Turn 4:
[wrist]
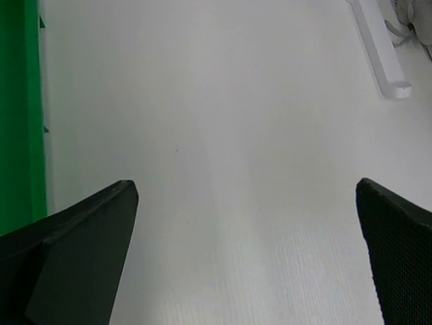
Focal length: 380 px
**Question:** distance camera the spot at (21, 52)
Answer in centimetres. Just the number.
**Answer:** 41.8

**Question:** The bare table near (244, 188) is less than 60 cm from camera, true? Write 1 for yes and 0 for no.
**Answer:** 1

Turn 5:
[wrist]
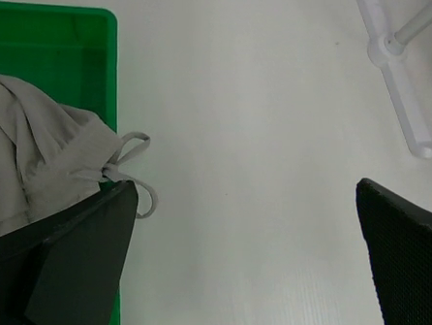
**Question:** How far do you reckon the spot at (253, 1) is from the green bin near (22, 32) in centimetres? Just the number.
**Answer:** 32.7

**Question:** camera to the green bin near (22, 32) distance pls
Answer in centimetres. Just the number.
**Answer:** 44.9

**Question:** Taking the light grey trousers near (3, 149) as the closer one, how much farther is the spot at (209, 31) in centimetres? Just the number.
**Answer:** 20.8

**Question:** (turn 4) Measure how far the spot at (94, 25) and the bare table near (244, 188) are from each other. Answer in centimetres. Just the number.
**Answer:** 25.9

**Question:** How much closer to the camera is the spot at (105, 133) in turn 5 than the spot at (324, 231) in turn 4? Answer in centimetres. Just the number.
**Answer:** 7.1

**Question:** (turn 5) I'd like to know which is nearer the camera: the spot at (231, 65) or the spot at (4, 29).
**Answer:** spot at (4, 29)

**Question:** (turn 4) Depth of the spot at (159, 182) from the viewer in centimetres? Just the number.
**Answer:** 41.4

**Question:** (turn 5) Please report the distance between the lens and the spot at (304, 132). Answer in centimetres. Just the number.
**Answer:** 51.2

